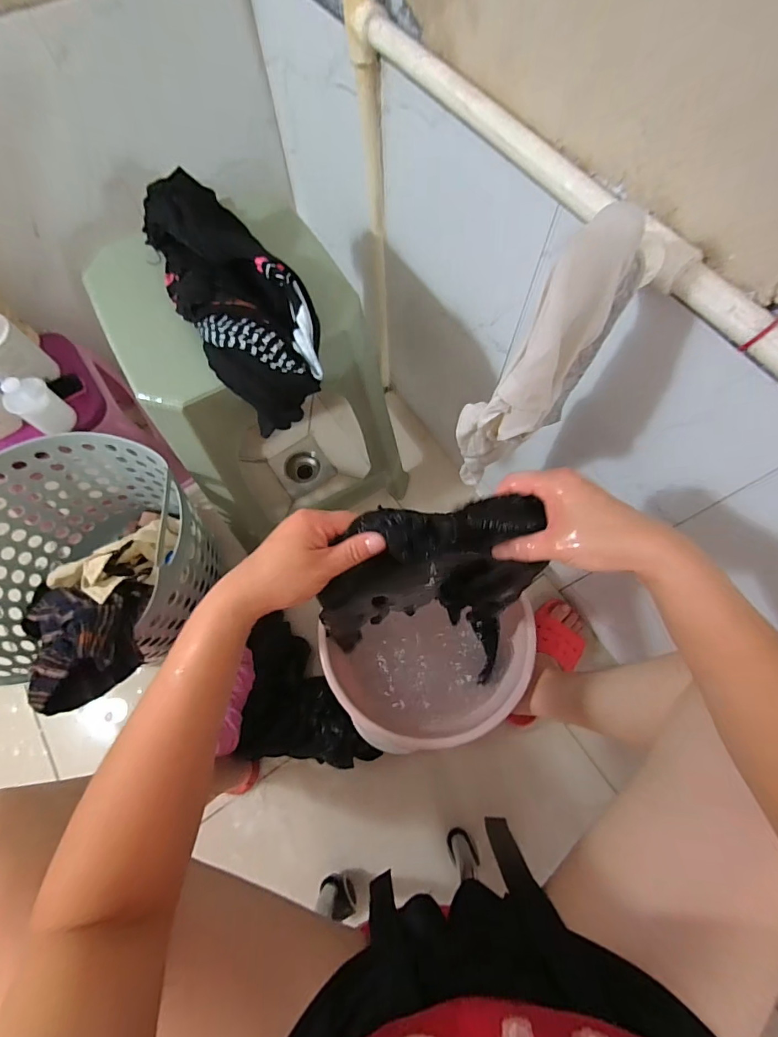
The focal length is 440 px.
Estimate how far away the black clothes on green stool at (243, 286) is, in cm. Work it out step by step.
Edges: (159, 178), (302, 419)
Actual size across the view: about 31.7 cm
Apparent size = sqrt((302 - 159)^2 + (419 - 178)^2) = 280 px
Distance from the camera = focal length * actual size / apparent size = 440 * 31.7 / 280 = 49.8 cm
